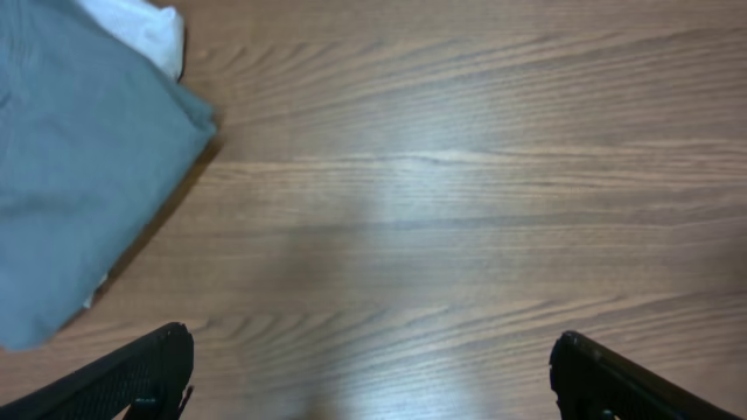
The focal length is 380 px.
(1) Check whether the grey garment seen at [82, 163] sits less than 0.7 metres away from the jaw tips.
Solution: Yes
